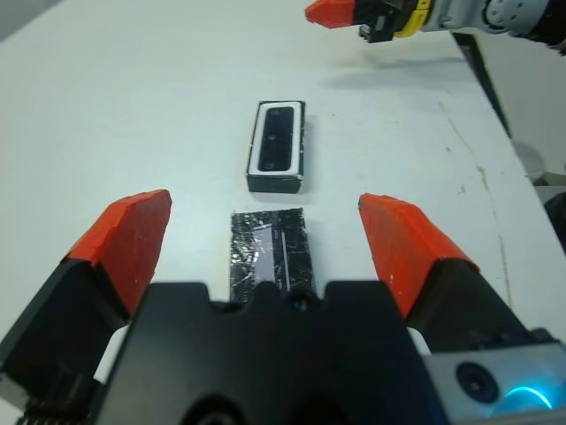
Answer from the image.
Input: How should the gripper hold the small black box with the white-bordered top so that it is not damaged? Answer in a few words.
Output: Gently, by its opposite sides
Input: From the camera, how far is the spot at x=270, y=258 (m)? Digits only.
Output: 0.170
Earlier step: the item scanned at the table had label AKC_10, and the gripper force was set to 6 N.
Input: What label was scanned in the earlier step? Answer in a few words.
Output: AKC_10
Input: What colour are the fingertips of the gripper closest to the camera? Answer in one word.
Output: Red
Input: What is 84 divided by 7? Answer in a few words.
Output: Twelve
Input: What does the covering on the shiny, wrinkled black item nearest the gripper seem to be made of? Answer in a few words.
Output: Shiny black tape or plastic
